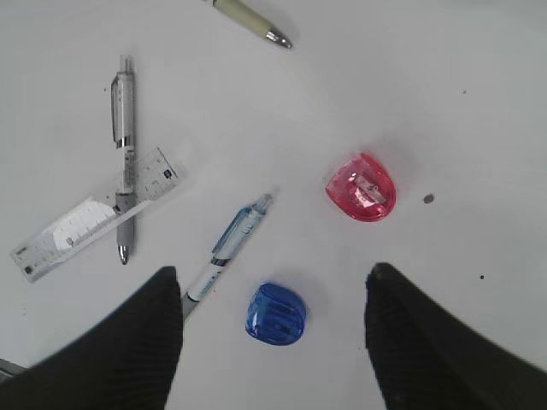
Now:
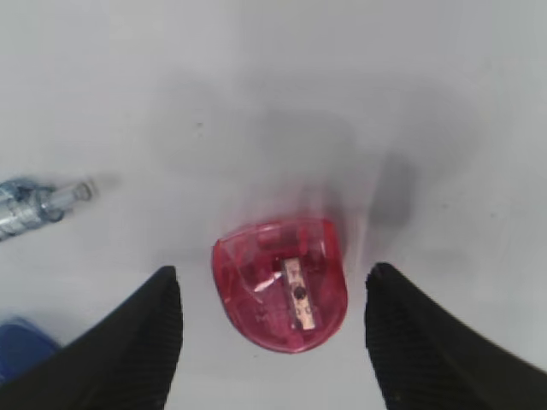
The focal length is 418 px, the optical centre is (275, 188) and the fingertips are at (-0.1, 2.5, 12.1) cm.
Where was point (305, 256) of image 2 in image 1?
[373, 166]
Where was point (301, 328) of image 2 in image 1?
[375, 203]
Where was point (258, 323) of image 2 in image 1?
[357, 207]
